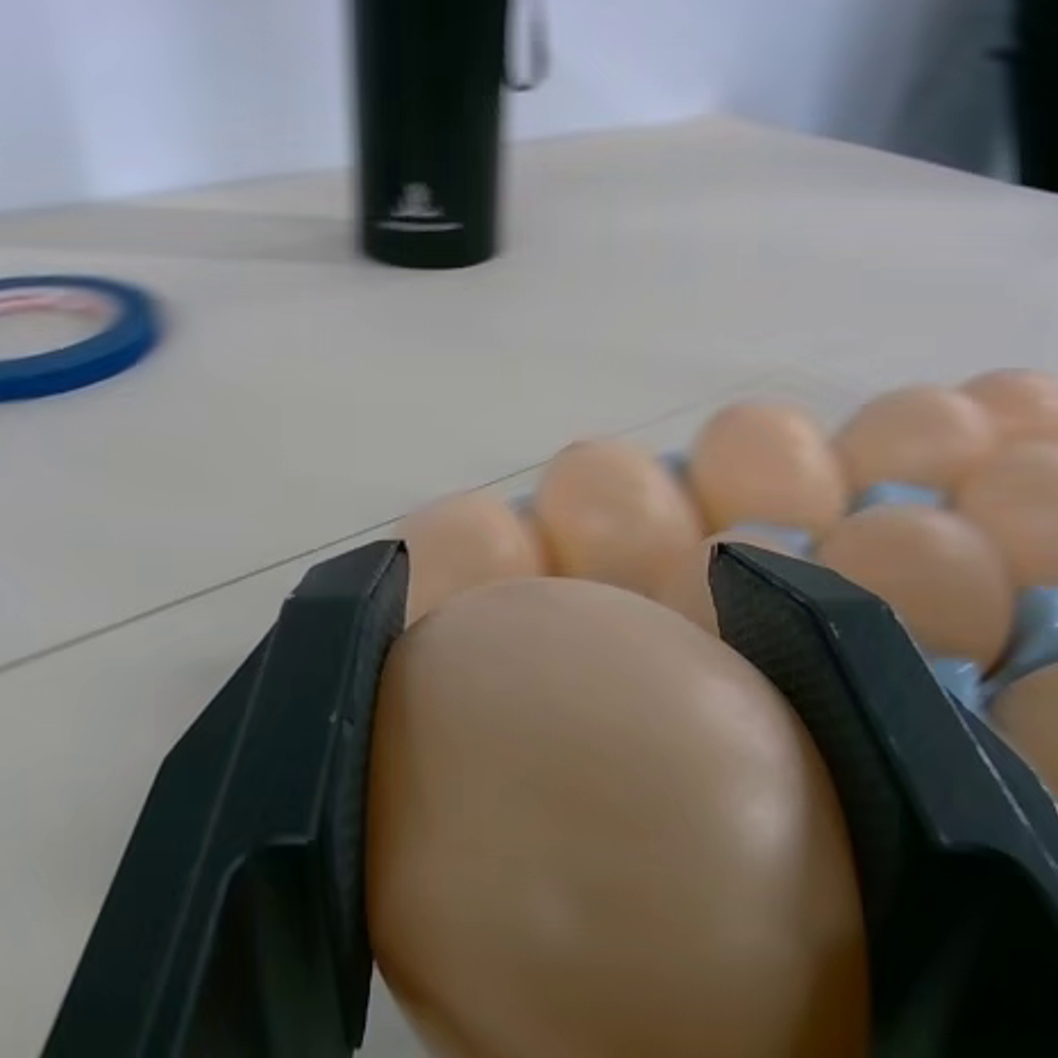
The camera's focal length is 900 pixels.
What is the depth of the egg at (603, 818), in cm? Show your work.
Physical span: about 3.6 cm
Edges: (371, 818), (838, 818)
Span in the image = 838 - 371 = 467 px
Distance from the camera = focal length * physical span / span in the image = 900 * 3.6 / 467 = 6.9 cm
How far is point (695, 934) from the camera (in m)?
0.062
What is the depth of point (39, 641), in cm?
22.5
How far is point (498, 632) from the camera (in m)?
0.081
